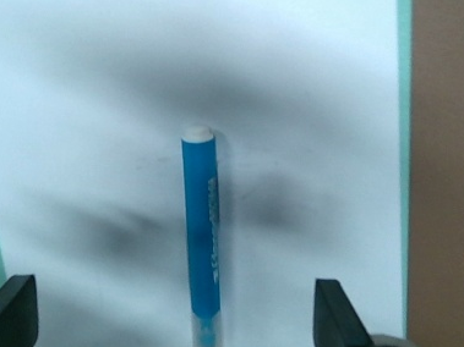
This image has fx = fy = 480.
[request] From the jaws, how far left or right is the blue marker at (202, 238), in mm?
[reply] right 7mm
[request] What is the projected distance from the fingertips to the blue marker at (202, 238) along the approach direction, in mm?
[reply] about 69mm
